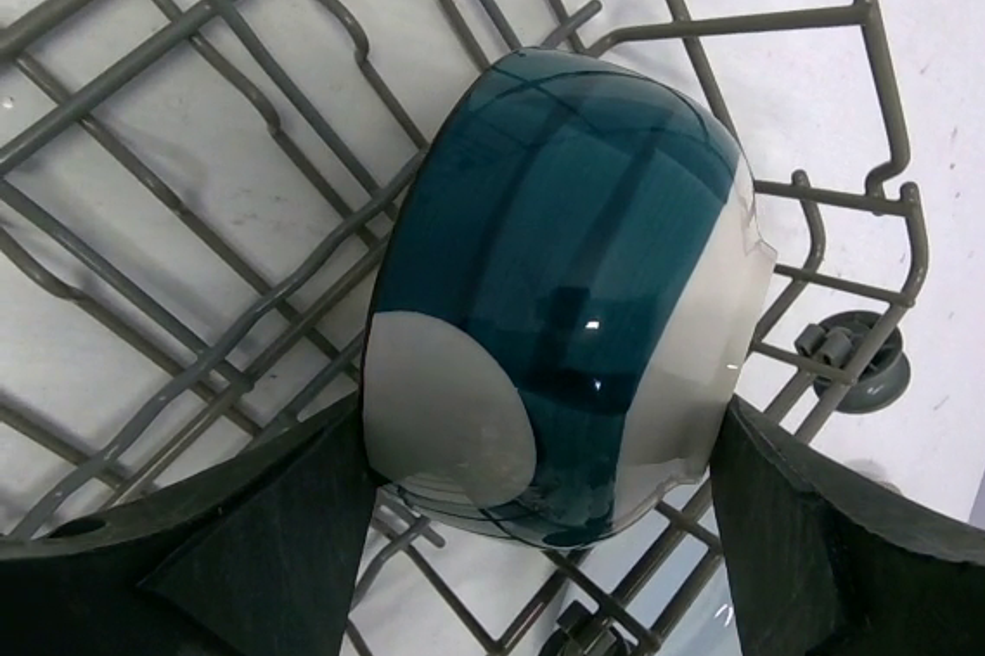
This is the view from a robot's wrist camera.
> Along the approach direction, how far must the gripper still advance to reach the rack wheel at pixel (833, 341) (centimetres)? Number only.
4.1
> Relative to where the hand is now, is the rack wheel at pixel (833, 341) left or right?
right
